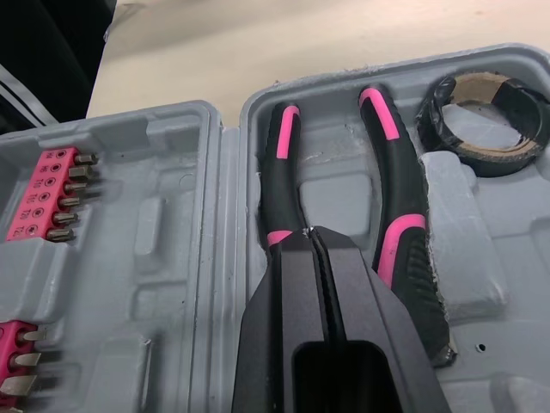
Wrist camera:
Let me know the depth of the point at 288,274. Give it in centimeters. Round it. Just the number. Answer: 7
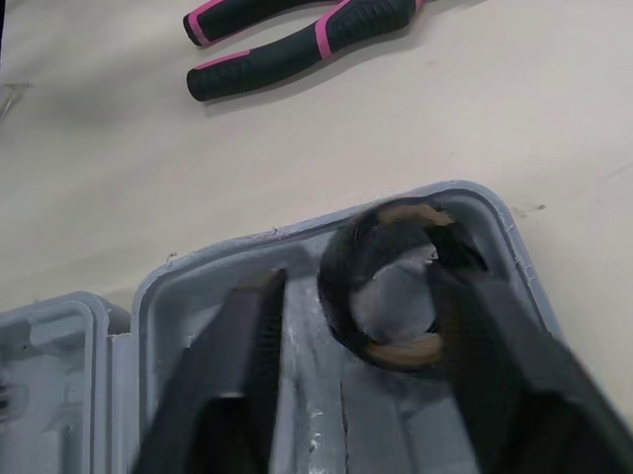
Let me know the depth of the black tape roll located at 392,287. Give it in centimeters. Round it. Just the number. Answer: 12
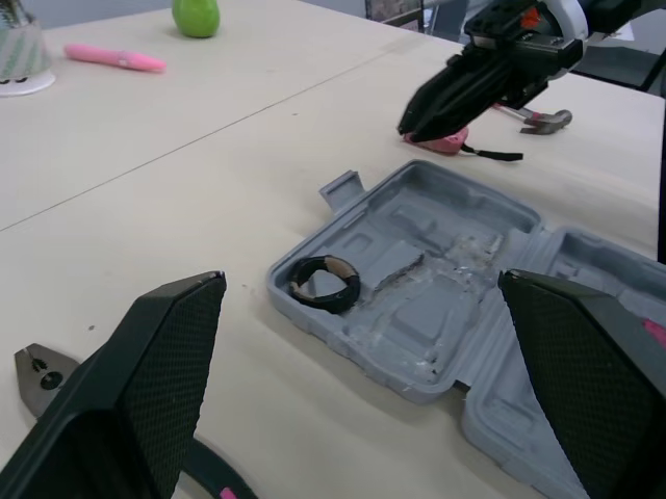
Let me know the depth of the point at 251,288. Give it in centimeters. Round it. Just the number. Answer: 26
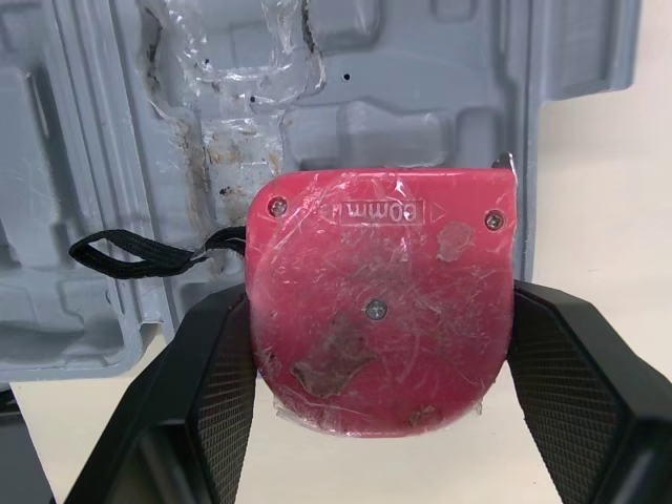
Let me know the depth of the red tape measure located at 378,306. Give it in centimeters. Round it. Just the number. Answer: 8
